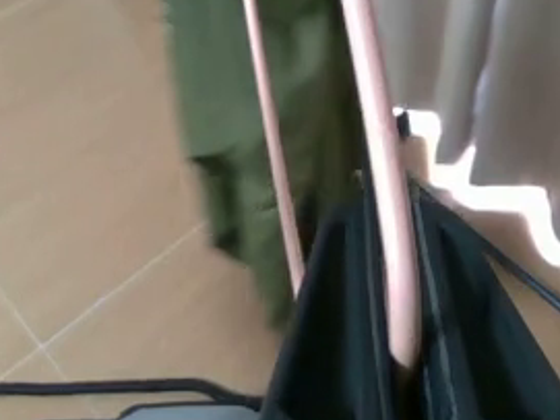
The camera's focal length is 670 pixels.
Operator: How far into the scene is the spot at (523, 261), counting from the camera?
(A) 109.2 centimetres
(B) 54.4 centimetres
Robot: (A) 109.2 centimetres
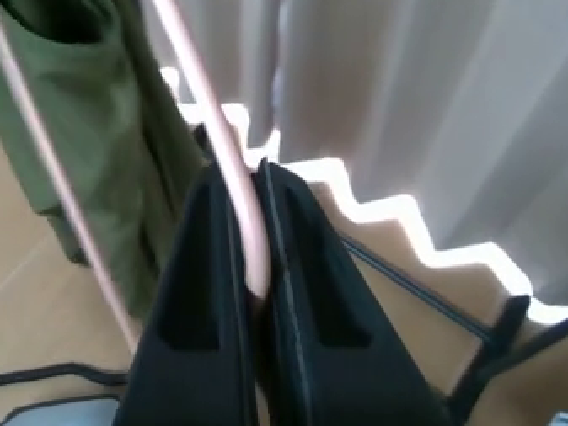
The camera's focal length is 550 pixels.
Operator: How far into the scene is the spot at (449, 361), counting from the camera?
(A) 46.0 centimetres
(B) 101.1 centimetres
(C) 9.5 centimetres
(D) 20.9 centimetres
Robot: (B) 101.1 centimetres
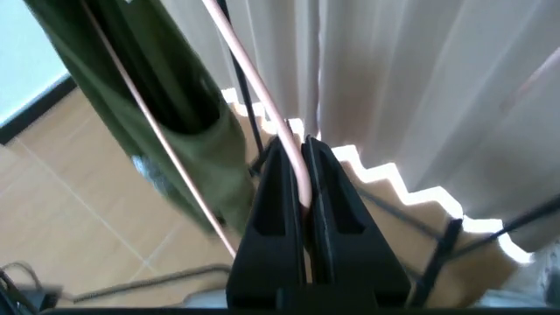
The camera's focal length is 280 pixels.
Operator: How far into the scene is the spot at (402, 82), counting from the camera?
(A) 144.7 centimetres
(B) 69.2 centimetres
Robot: (B) 69.2 centimetres
